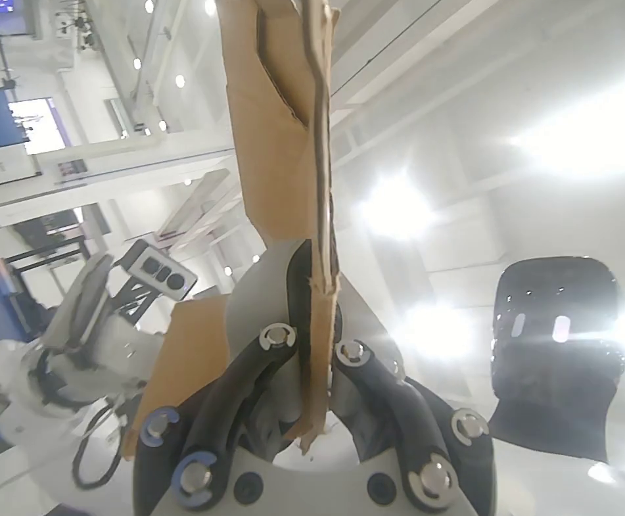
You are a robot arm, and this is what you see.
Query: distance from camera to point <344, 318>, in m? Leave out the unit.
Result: 0.101
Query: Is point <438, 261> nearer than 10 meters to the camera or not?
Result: Yes.
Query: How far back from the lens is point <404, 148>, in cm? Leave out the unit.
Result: 526.5
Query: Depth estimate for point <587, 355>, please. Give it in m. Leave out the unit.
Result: 0.353
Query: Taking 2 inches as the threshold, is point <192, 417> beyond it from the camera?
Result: Yes.
